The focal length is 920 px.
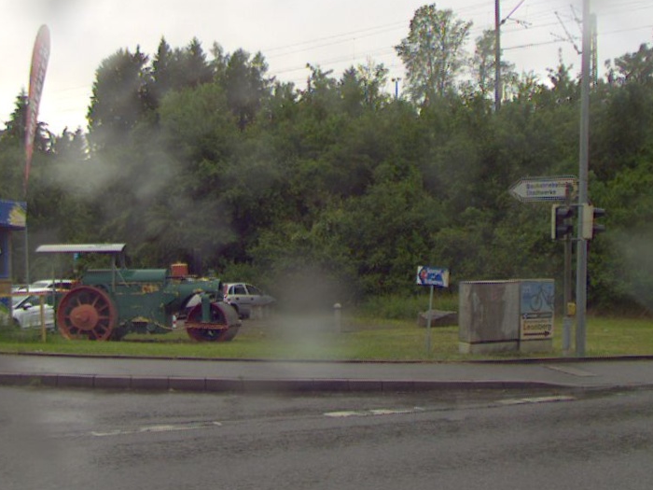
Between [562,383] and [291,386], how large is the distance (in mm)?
4458

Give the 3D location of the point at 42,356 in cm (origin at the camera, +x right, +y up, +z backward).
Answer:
(-425, -159, -1326)

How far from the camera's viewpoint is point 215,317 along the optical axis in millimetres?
24201

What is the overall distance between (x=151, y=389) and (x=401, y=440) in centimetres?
451

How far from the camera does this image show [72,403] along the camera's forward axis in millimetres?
10332

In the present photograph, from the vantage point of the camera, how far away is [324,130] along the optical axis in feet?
141

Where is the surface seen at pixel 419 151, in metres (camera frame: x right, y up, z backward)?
(4.07, 4.08, -43.27)

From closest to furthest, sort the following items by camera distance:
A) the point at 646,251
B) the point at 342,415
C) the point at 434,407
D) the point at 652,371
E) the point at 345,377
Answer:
the point at 342,415
the point at 434,407
the point at 345,377
the point at 652,371
the point at 646,251

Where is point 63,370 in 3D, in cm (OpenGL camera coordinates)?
(-357, -162, -1207)

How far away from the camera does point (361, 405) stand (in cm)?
1100

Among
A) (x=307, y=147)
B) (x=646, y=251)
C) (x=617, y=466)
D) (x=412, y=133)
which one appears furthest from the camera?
(x=307, y=147)

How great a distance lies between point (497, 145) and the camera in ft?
146

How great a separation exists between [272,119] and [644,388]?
45623mm

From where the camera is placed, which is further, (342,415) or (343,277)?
(343,277)

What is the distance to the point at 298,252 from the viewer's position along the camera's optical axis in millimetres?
38108

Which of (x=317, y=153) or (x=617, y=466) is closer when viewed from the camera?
(x=617, y=466)

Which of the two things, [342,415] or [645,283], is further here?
[645,283]

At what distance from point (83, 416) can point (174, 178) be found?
34629 millimetres

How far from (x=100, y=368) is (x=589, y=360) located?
343 inches

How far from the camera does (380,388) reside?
42.5ft

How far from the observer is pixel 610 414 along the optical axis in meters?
11.1

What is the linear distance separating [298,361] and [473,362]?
3.06m

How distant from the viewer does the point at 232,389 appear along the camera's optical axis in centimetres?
1231
